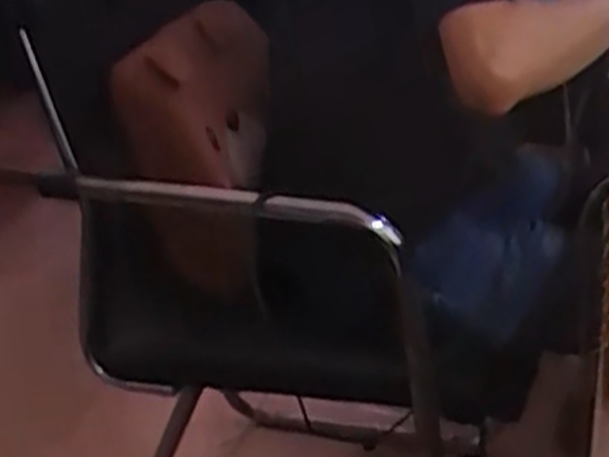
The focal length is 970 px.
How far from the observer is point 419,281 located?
0.964 meters

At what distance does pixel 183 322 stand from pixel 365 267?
319mm

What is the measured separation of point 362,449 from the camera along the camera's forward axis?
5.134 ft

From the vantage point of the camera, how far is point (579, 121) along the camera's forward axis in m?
0.913

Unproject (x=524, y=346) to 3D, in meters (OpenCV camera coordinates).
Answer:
(0.234, 0.126, 1.022)

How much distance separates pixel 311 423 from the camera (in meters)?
1.678

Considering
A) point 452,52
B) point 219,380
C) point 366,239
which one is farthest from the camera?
point 219,380

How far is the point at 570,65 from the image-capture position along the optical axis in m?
0.843

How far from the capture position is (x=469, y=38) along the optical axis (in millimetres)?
757

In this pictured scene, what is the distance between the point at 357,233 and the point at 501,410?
26.9cm

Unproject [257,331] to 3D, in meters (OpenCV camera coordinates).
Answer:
(-0.057, 0.124, 1.161)

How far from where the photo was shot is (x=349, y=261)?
1033 mm

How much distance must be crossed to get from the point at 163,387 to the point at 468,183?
0.442 meters

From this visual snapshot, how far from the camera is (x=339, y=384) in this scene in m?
1.035

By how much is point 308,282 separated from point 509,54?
398mm

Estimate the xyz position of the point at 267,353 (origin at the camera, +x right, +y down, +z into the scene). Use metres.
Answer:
(-0.040, 0.137, 1.062)

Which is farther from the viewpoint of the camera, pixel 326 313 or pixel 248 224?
pixel 326 313

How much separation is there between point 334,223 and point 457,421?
0.909 ft

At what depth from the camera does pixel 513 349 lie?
1.021m

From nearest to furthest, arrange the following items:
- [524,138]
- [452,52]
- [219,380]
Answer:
1. [452,52]
2. [524,138]
3. [219,380]

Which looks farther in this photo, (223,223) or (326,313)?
(326,313)

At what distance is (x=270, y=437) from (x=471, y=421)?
23.71 inches

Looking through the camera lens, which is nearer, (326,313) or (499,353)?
(499,353)
